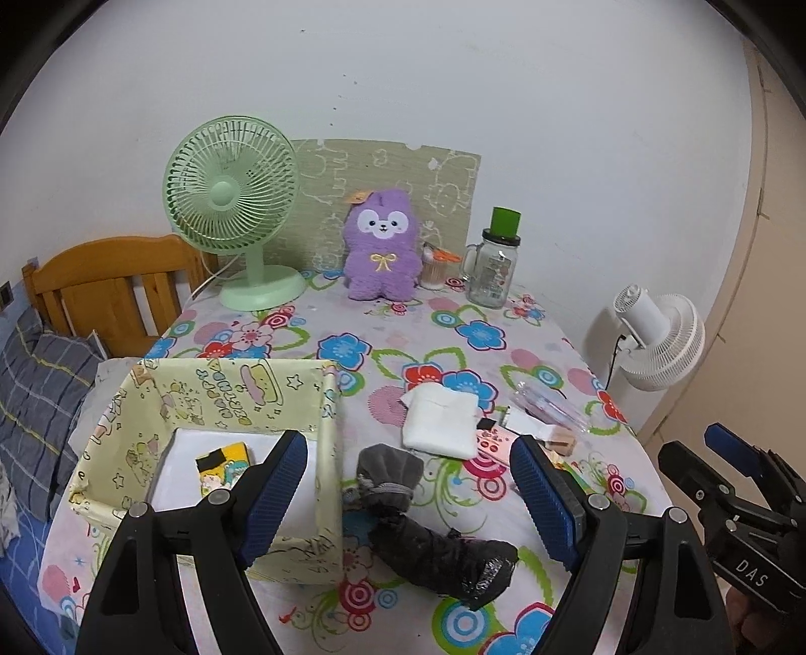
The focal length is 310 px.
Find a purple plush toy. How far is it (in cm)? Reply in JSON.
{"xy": [381, 251], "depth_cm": 51.1}
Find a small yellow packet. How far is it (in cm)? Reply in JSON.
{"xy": [221, 465], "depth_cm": 21.4}
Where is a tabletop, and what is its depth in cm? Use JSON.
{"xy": [504, 322], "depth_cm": 53.1}
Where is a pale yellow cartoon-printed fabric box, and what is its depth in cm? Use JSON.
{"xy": [217, 397], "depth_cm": 23.8}
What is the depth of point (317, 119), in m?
0.46
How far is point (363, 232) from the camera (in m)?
0.51
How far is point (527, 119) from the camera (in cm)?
47.4
